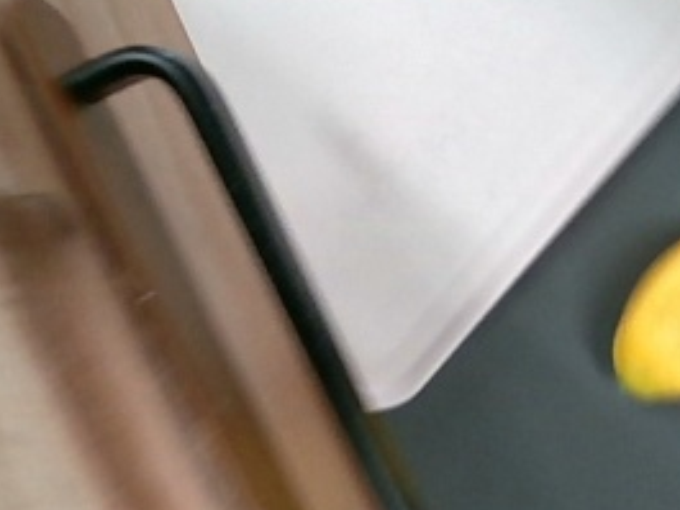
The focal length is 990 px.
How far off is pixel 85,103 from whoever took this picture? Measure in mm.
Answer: about 246 mm
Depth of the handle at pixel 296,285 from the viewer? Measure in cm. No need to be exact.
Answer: about 23 cm
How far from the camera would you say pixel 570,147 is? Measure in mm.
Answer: about 462 mm
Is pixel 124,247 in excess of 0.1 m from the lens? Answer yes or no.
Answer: yes
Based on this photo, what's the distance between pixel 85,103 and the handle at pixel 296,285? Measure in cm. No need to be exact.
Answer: about 7 cm
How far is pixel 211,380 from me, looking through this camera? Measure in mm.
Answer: about 244 mm
